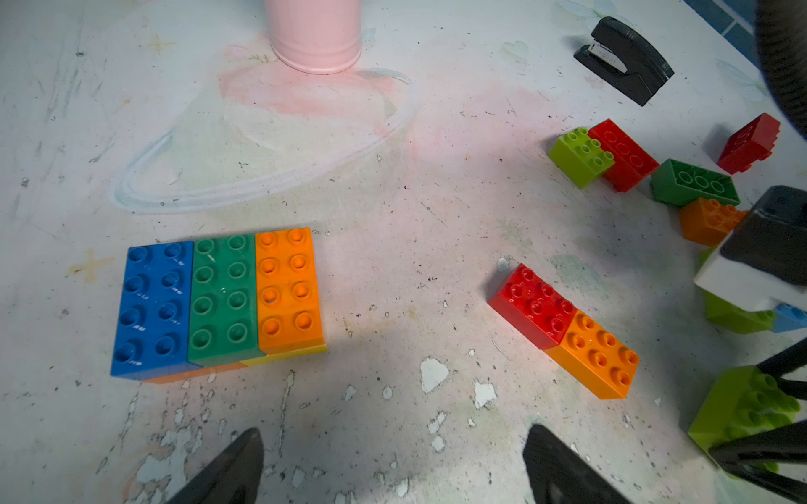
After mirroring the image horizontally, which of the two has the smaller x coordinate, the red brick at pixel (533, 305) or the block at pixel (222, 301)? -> the red brick
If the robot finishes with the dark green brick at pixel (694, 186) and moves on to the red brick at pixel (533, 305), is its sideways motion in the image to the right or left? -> left
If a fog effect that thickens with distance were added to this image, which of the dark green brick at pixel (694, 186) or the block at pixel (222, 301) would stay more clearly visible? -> the block
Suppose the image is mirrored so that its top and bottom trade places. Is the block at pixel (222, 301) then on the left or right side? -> left
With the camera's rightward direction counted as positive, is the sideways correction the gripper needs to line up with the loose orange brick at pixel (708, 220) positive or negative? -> positive
